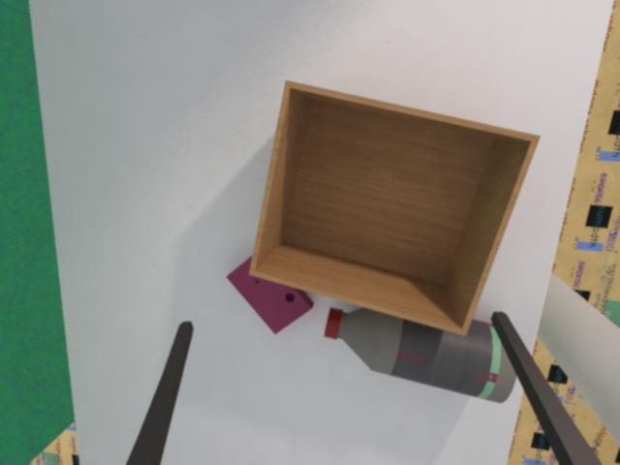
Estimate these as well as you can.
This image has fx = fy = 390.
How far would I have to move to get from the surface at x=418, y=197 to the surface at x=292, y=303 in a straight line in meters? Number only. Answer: 0.168
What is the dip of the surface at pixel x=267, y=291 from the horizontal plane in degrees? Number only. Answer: 0
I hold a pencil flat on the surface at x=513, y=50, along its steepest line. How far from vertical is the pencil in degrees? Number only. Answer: 90
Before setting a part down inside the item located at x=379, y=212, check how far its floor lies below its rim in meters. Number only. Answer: 0.094
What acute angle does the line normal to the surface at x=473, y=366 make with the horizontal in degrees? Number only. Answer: 75
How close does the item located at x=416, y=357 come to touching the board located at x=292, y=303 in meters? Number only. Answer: 0.020
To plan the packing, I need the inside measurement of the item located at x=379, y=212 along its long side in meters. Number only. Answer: 0.168
